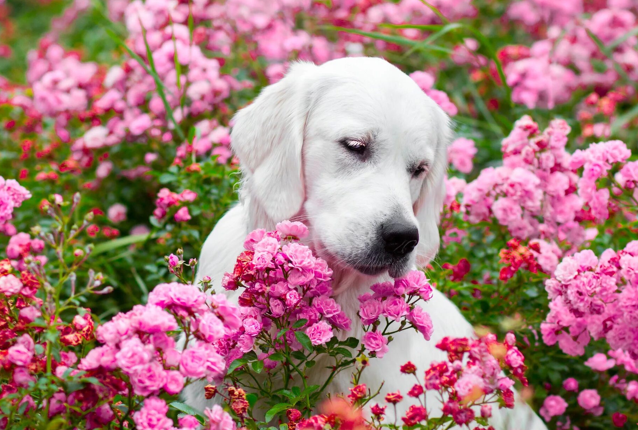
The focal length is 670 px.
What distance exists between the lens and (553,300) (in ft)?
9.26

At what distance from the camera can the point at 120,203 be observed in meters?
4.37

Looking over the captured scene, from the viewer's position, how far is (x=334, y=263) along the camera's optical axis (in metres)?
2.59

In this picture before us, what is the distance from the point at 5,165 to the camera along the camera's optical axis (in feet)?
13.9

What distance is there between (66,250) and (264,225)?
0.76m

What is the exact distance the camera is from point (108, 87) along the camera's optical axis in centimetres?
443

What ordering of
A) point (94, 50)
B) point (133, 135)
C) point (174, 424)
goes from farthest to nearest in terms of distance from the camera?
point (94, 50) → point (133, 135) → point (174, 424)

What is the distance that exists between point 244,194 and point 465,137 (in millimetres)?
2298

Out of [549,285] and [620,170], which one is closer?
[549,285]

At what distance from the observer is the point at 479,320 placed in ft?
10.7

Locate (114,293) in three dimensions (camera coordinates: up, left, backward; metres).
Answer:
(-0.47, 1.23, -4.05)

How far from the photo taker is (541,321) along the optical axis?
3079mm

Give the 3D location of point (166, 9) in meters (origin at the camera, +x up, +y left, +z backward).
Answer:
(1.29, 0.96, -4.26)

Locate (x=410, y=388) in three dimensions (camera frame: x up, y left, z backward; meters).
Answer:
(-0.70, -0.37, -2.71)

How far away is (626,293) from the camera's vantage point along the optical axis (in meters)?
2.57

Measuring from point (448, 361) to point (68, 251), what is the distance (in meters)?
2.07

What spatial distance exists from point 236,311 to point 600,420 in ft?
7.27

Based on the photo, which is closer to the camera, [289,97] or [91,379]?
[91,379]

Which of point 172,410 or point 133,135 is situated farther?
point 133,135

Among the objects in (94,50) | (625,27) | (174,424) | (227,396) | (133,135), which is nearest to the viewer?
(227,396)

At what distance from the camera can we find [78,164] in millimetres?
4001

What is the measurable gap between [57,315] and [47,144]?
2.96 meters

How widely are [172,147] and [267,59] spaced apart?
4.36ft
